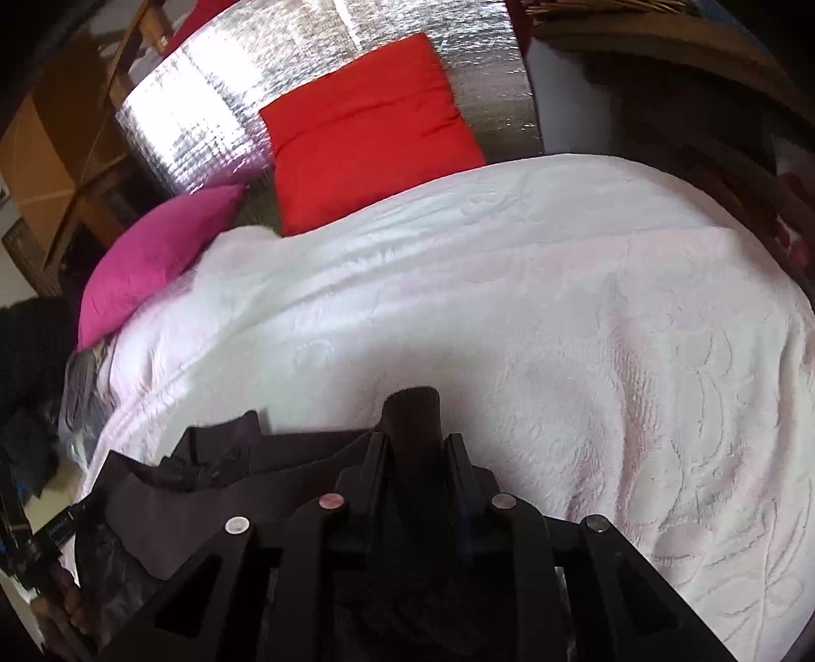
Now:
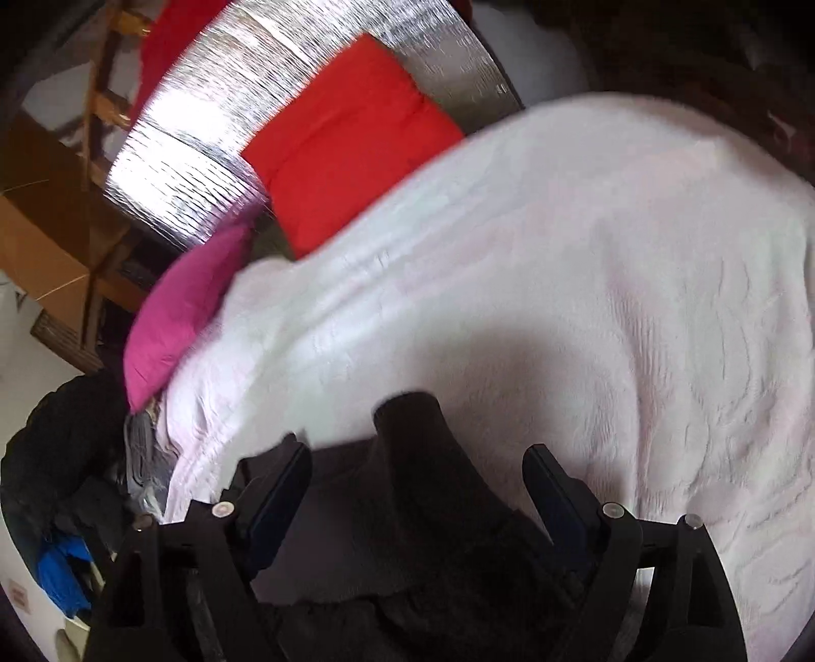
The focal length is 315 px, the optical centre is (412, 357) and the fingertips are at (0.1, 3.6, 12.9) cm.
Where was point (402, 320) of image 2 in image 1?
[398, 320]
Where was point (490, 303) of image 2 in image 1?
[496, 324]
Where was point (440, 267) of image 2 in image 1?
[448, 278]
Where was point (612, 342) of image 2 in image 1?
[607, 386]
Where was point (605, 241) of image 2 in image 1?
[613, 294]
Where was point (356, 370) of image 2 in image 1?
[337, 360]
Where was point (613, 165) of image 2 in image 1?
[629, 227]
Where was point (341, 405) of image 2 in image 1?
[314, 392]
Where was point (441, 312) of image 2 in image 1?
[444, 321]
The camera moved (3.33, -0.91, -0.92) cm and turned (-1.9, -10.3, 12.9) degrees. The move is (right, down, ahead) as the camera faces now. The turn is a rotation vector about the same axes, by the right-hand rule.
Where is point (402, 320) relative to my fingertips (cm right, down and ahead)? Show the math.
In image 1: (398, 320)
Lens distortion: small
Without the rotation = (398, 320) rotated by (1.9, 10.3, -12.9) degrees = (445, 307)
Disparity in x = 445 - 402 = 43 px
Pixels from centre = 445 - 412 = 33 px
Depth = (focal length * move right - pixels from centre * move ahead) / disparity = (315 * 3.33 - 33 * (-0.92)) / 43 = (1048.95 - (-30.36)) / 43 = 1079.31 / 43 = 25.1 cm
Right of the camera = (x - centre x) * depth / focal length = (402 - 412) * 25.1 / 315 = -0.8 cm
Down from the camera = (y - centre y) * depth / focal length = (320 - 357) * 25.1 / 315 = -2.9 cm
Offset = (right, down, depth) - fingertips = (-0.8, -2.9, 25.1) - (0.1, 3.6, 12.9) = (-0.9, -6.5, 12.2) cm
Between the fingers? no
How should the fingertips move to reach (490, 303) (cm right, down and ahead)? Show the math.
In image 1: (496, 324)
Lens distortion: small
Without the rotation = (496, 324) rotated by (1.9, 10.3, -12.9) degrees = (549, 285)
Disparity in x = 549 - 490 = 59 px
Pixels from centre = 549 - 412 = 137 px
Depth = (focal length * move right - pixels from centre * move ahead) / disparity = (315 * 3.33 - 137 * (-0.92)) / 59 = (1048.95 - (-126.04)) / 59 = 1174.99 / 59 = 19.9 cm
Right of the camera: about 5.1 cm
Down from the camera: about -3.5 cm
Offset = (right, down, depth) - fingertips = (5.1, -3.5, 19.9) - (0.1, 3.6, 12.9) = (5.0, -7.1, 7.0) cm
Between the fingers? no
